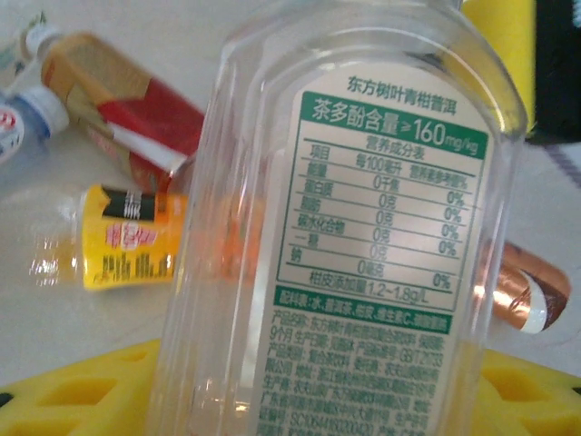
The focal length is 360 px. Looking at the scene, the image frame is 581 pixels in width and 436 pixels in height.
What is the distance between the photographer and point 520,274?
0.860ft

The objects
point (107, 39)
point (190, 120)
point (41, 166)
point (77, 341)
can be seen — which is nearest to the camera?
point (77, 341)

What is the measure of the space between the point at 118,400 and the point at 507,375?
72 mm

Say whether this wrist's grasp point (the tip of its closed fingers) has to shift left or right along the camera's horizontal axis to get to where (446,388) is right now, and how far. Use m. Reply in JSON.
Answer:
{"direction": "right", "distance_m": 0.025}

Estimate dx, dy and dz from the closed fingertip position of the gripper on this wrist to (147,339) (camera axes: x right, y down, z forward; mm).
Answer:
(-87, 40, 129)

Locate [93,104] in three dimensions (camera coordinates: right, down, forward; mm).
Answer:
(-130, -77, 240)

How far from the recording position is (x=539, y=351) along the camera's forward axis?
304mm

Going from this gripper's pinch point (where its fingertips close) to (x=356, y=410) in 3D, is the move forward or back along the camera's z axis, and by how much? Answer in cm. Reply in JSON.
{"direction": "back", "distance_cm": 3.7}

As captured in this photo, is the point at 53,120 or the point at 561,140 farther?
the point at 53,120

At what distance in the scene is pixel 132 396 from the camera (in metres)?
0.06

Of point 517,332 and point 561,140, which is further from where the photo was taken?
point 517,332

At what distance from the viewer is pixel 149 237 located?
0.648 feet

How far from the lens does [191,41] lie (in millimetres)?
395

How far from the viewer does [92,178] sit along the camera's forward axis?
0.883 feet

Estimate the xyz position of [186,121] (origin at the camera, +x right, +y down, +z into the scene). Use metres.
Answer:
(-0.066, -0.066, 0.239)

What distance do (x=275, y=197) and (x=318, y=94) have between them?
0.056 feet

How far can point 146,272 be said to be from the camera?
204mm

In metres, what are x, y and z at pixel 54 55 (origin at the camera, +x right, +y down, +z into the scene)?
(-0.163, -0.115, 0.249)

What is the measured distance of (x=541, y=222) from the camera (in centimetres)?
40.4

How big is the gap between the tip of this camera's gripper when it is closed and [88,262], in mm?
144

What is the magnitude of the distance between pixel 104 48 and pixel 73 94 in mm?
42

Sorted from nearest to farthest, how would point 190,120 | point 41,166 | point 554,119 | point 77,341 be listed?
point 554,119
point 77,341
point 190,120
point 41,166

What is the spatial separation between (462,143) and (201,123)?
0.685ft

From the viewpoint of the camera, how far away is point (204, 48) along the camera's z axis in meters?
0.39

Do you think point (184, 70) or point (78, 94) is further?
point (184, 70)

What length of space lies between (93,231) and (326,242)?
0.558 ft

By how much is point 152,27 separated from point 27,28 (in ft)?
0.46
